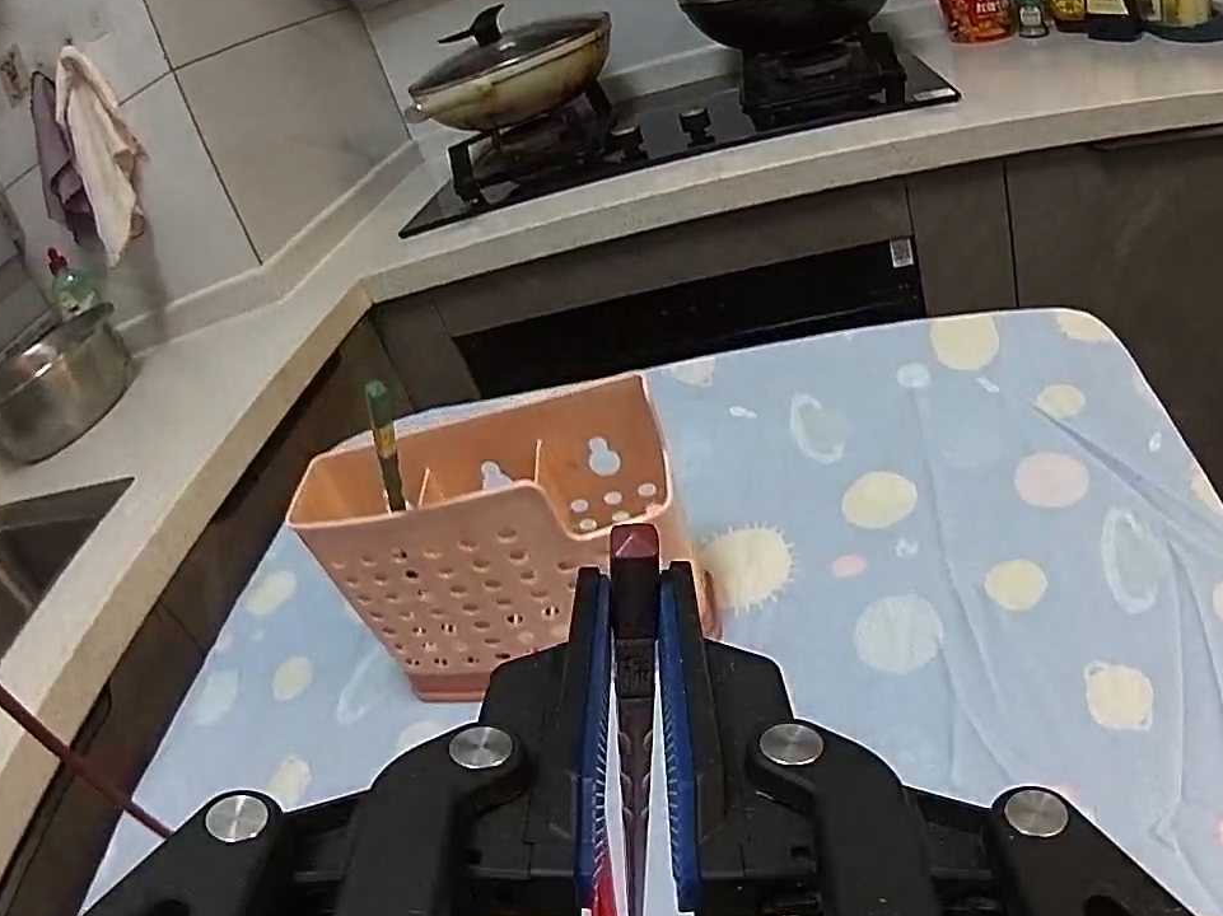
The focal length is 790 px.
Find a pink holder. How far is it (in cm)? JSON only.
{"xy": [516, 499], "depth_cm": 33.8}
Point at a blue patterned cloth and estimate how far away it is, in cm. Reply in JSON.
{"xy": [989, 568], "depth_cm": 38.9}
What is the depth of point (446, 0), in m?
1.291
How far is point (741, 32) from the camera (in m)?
0.989
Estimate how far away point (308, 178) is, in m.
1.107
